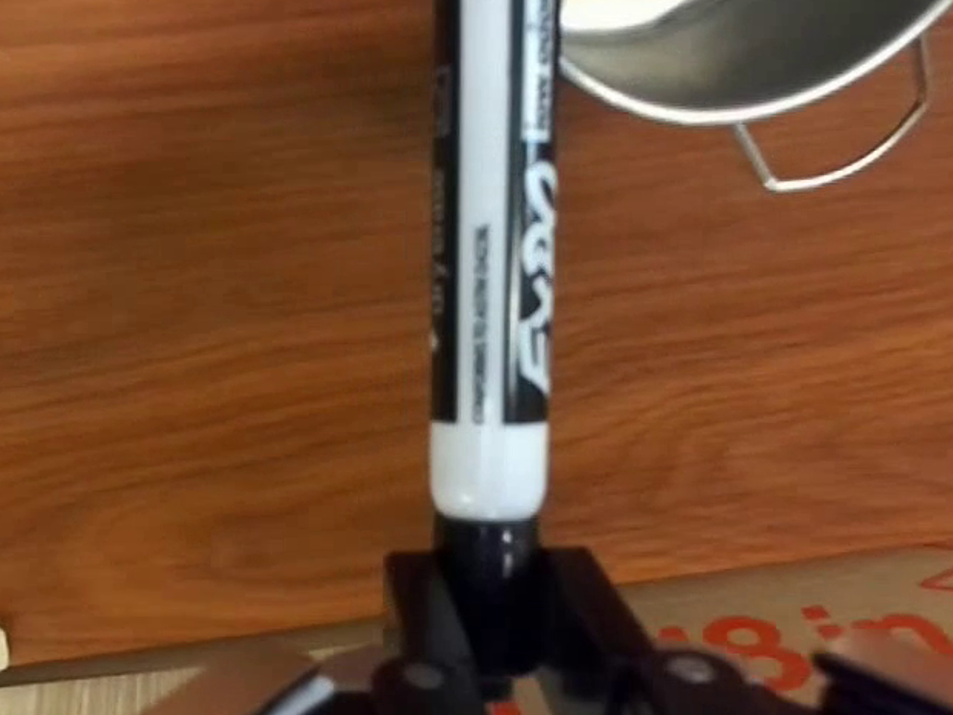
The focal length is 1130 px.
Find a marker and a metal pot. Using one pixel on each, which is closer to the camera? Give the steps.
Marker: at (503, 399), depth: about 15.6 cm
Metal pot: at (721, 29), depth: about 22.4 cm
Compare the depths: 15.6 < 22.4
Answer: marker
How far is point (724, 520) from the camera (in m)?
0.32
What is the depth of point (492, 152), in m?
0.15
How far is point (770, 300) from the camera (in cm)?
28.9
